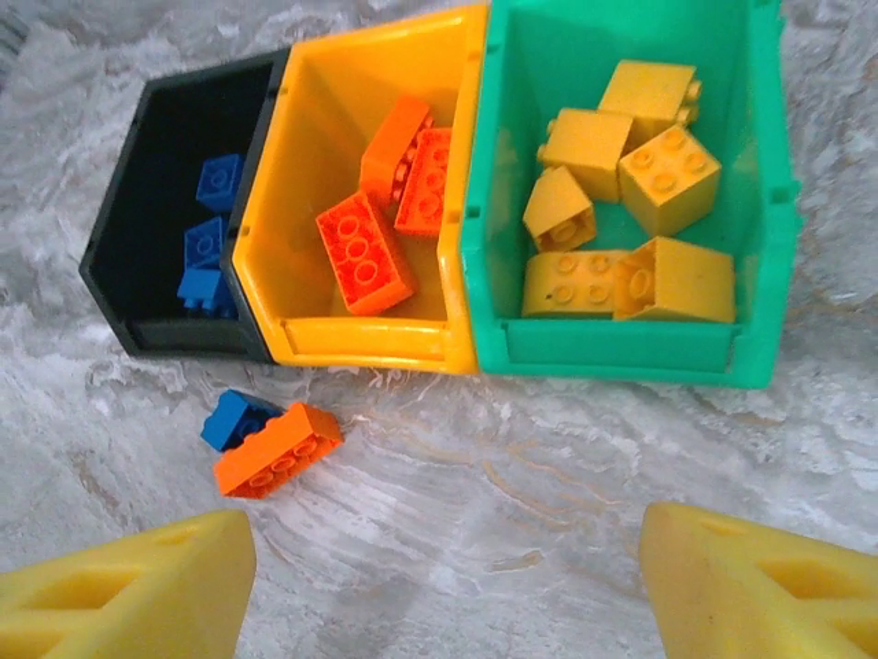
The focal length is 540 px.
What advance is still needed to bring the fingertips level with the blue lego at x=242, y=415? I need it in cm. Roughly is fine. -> Around 18 centimeters to go.
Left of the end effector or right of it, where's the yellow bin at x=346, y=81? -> From what I can see, left.
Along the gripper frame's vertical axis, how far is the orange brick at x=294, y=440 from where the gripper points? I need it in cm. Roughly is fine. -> Shift 10 centimeters down.
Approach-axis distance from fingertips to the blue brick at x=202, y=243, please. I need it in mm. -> 287 millimeters from the fingertips.
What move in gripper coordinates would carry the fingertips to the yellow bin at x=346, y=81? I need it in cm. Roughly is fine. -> Move the gripper 6 centimeters left, 7 centimeters up and 28 centimeters forward.
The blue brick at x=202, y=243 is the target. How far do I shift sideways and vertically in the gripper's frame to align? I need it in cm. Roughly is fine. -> Aligning the claw with the blue brick at x=202, y=243 in the tool frame takes 16 centimeters left and 3 centimeters down.
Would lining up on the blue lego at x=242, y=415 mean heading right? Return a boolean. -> false
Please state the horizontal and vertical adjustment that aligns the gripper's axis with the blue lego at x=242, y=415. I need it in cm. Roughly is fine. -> To line the gripper up with the blue lego at x=242, y=415 in its own frame, it should move 11 centimeters left and 10 centimeters down.
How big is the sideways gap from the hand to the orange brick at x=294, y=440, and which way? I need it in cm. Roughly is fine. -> Just about 8 centimeters left.
